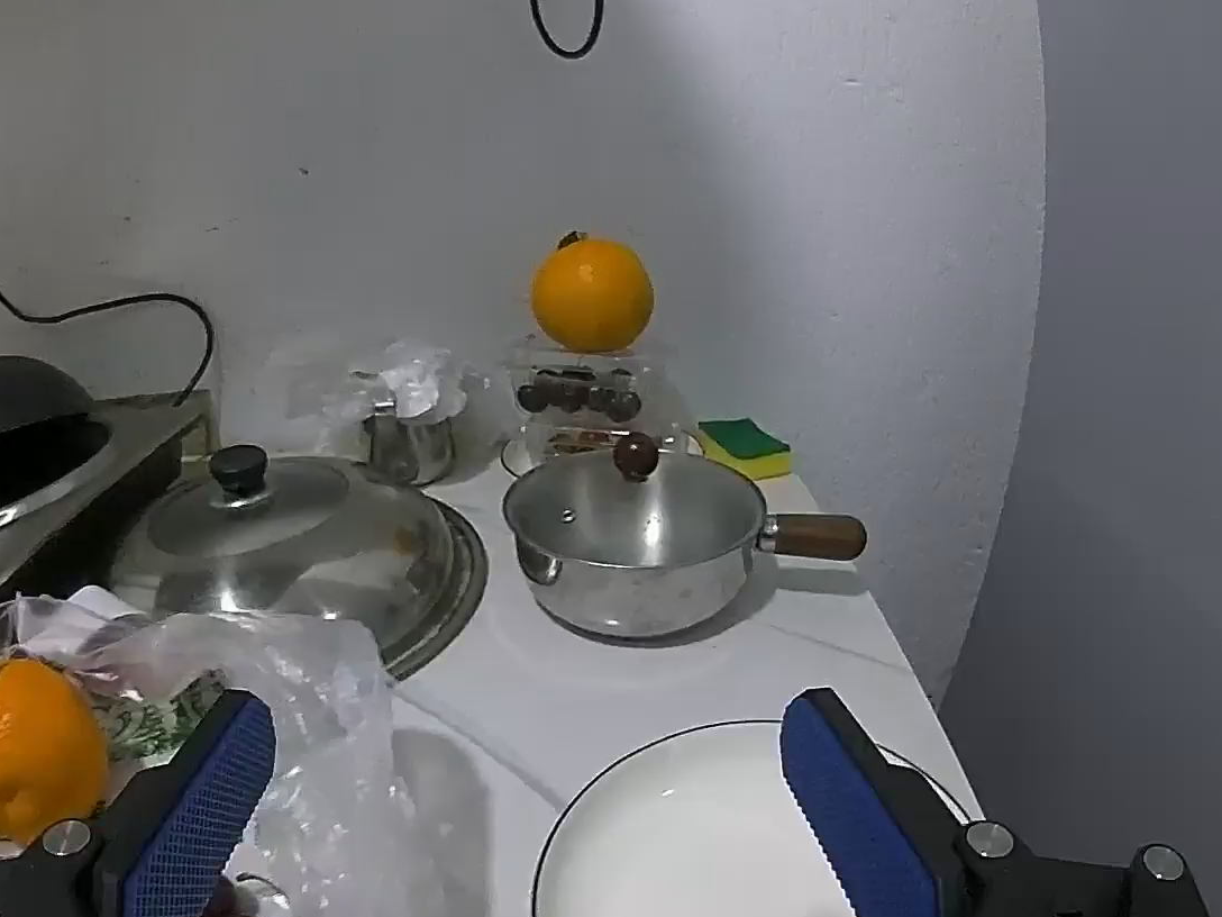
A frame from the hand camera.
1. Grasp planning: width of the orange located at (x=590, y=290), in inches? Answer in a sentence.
The width across the orange located at (x=590, y=290) works out to 3.6 inches.
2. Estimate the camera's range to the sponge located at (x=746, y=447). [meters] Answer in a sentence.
From the viewpoint of this photo, the sponge located at (x=746, y=447) is 0.603 meters away.
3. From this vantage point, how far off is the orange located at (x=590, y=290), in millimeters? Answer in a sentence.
From the lens, the orange located at (x=590, y=290) is about 489 millimeters away.
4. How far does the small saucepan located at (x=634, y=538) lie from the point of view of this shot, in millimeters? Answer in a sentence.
Along the camera's viewing axis, the small saucepan located at (x=634, y=538) is 459 millimeters out.
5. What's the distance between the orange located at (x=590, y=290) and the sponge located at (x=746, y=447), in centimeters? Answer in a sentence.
The distance separating the orange located at (x=590, y=290) and the sponge located at (x=746, y=447) is roughly 21.7 centimeters.
